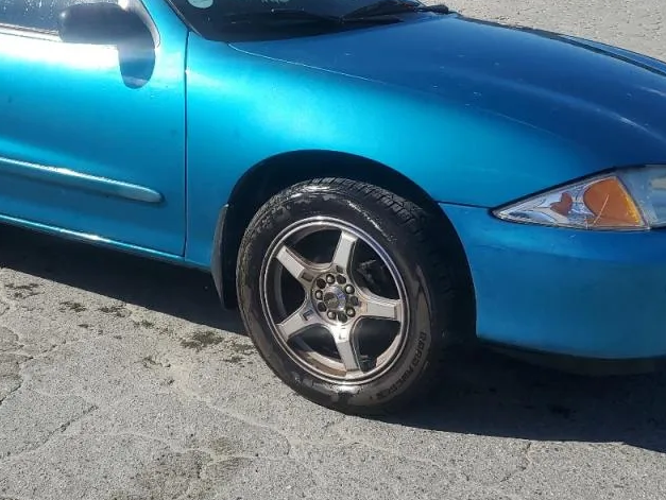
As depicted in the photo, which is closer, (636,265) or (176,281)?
(636,265)

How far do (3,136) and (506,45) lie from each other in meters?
1.84

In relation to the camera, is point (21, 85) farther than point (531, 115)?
Yes

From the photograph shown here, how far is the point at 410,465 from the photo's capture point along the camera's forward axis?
316cm

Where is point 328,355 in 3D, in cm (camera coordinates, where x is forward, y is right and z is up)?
(356, -2, -33)

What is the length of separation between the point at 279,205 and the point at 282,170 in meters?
0.17

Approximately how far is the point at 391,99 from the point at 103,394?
1.28m

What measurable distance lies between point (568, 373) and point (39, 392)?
1.68 m

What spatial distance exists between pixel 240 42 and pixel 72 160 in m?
0.74

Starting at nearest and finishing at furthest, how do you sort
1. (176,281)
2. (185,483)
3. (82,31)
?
(185,483) → (82,31) → (176,281)

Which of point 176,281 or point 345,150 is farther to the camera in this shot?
point 176,281

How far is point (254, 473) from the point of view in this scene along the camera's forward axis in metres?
3.07

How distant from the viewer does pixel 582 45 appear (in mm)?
4287

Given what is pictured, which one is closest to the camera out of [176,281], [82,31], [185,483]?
[185,483]

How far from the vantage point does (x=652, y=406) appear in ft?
11.8

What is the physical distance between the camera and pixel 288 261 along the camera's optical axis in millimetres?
3418

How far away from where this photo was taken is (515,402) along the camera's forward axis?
360 cm

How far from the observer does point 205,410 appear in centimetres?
343

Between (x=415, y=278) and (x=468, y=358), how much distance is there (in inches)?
32.8

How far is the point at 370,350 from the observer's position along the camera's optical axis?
3452 millimetres

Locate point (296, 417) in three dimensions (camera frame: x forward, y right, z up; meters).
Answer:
(3.42, -0.11, -0.50)

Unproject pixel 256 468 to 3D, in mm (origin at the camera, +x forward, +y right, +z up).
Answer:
(3095, -212, -596)

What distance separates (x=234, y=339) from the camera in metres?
4.00
